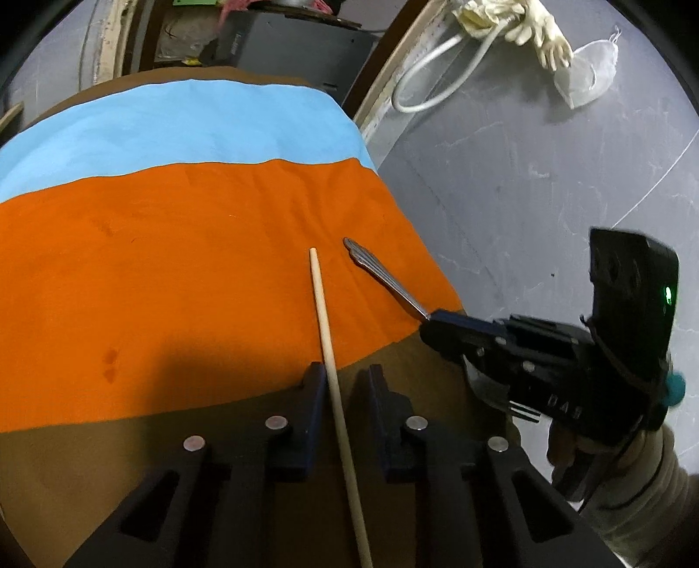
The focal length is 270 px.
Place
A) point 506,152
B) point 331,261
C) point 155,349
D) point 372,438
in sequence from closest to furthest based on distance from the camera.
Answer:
point 155,349 → point 372,438 → point 331,261 → point 506,152

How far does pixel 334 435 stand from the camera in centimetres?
10.9

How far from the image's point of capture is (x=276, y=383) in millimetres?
111

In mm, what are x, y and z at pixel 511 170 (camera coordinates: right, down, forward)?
(385, -312, 482)

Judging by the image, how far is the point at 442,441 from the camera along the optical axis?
68 millimetres

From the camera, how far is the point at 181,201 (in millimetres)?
130

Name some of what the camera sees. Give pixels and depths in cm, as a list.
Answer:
- striped cloth (175, 245): 11.8 cm
- round wooden chopstick (323, 315): 13.6 cm

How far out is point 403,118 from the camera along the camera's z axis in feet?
2.14

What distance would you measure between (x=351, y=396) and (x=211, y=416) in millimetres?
64

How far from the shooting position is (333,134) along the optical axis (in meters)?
0.23

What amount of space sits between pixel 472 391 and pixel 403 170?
76.7 cm

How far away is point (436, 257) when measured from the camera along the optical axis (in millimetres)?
736

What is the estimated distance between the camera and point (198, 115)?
0.528ft

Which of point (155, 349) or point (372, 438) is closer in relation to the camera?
point (155, 349)

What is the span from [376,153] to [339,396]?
846mm

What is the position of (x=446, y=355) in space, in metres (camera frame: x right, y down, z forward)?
(0.063, 0.032, 0.159)

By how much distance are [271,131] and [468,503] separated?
261 millimetres

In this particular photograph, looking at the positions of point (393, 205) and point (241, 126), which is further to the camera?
point (393, 205)
